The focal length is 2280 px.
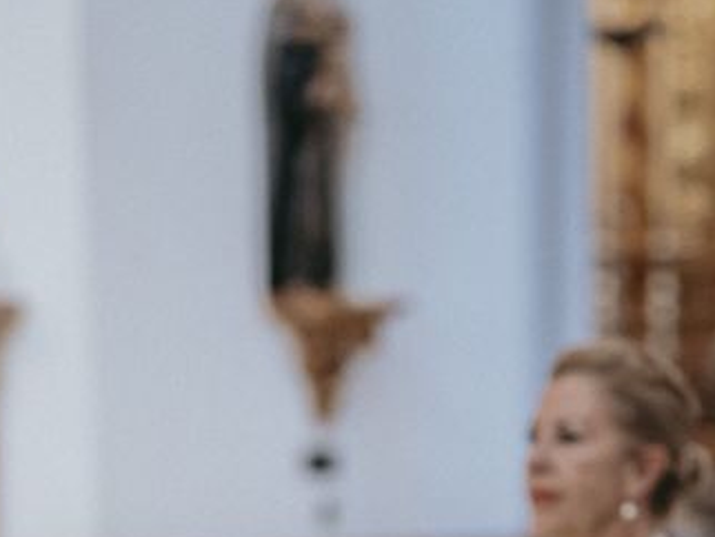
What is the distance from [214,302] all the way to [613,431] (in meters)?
4.25

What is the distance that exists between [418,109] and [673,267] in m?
3.61

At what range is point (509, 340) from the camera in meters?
8.16

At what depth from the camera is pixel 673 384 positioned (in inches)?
138

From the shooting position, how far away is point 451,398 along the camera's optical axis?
803cm

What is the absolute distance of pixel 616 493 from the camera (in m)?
3.42

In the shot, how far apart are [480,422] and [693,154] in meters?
3.70

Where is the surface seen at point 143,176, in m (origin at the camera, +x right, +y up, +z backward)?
(-0.70, 0.30, -7.48)

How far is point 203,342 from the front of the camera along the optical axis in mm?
7578

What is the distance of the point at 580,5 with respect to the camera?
831cm

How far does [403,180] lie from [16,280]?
1.42 m

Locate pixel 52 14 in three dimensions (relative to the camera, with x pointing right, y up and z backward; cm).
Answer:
(-99, 82, -736)

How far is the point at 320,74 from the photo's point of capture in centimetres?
766

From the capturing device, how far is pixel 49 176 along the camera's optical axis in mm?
7378

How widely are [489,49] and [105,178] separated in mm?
1540

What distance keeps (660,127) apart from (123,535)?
490 centimetres

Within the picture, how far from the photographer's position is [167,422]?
24.7 feet

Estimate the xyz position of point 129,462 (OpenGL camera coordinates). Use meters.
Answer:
(-0.75, -0.64, -7.44)
